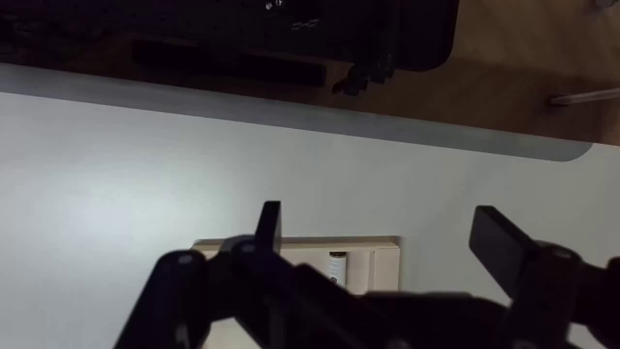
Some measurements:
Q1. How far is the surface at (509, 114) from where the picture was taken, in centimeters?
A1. about 134.6 centimeters

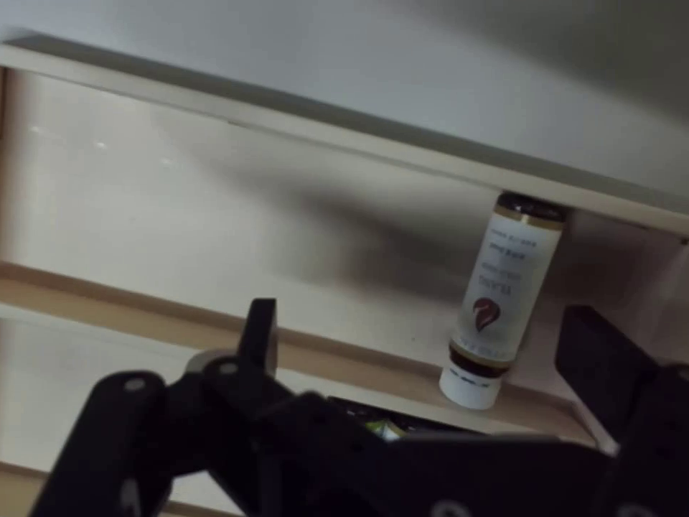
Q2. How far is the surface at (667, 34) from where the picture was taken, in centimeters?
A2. about 19.3 centimeters

